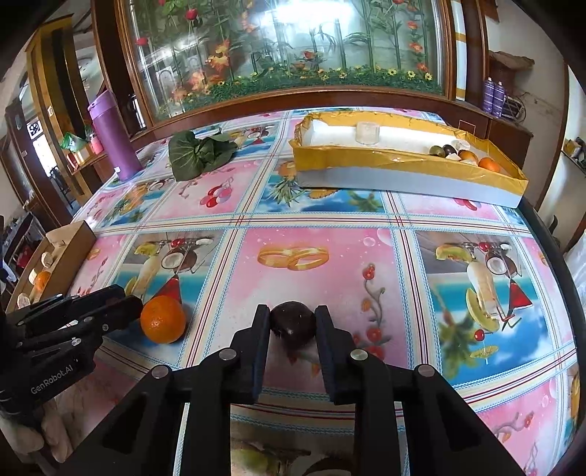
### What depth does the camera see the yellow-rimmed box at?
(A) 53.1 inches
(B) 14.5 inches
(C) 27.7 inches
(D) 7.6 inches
D

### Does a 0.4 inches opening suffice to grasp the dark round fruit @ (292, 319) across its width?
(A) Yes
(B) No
B

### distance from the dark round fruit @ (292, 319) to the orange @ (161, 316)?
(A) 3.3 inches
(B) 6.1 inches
A

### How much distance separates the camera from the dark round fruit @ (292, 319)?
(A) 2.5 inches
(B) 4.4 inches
B

